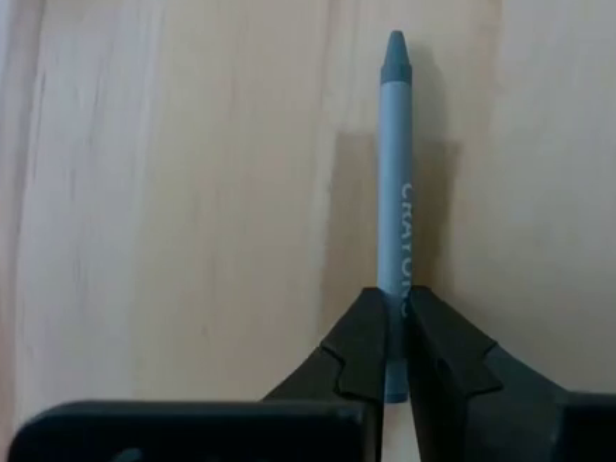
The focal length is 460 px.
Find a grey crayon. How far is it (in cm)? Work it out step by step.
Location: (395, 117)
Opposite edges: (392, 402), (397, 31)
Size in pixels = √((397 − 392)² + (402 − 31)²) = 371 px
True size ≈ 8.6 cm
Distance from the camera = focal length × true size / size in pixels = 460 × 8.6 / 371 = 10.7 cm
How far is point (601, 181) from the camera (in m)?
0.113
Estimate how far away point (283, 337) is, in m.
0.118
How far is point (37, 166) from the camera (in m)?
0.124
